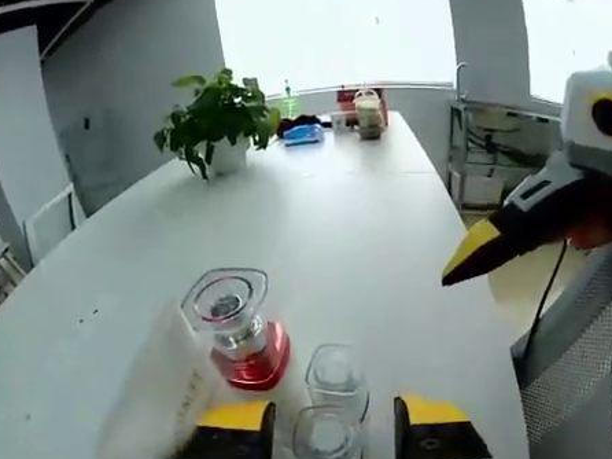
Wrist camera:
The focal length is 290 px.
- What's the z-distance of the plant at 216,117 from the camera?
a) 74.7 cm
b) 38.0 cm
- a
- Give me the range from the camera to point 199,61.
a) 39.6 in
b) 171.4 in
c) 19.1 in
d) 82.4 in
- d
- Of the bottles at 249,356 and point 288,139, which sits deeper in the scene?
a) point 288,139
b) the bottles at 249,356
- a
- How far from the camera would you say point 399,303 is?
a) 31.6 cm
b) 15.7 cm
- a
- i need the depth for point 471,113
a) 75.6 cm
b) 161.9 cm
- b
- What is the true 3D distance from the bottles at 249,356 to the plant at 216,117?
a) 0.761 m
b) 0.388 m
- a
